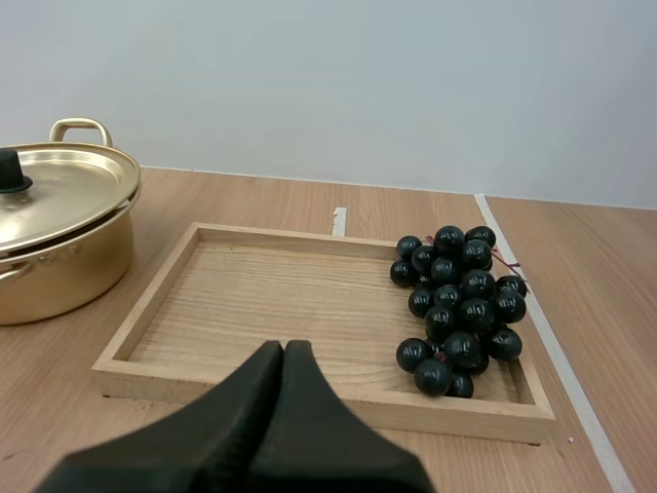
Please report the distance between the lens and the surface at <306, 253>. Give it in mm. Answer in JSON.
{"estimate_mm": 351}
I'd like to know the distance between the surface at <108, 66> and the surface at <186, 309>. Give it in mm. Answer in JSON.
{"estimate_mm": 307}
What's the distance from my viewpoint to the surface at <34, 329>? Give it in mm. Answer in JSON.
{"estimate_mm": 276}
What distance separates the surface at <108, 66> from the camera? Give it in mm. Answer in JSON.
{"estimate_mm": 424}
I'd like the distance from the camera to the surface at <186, 309>. Give it in mm. Answer in JSON.
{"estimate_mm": 289}
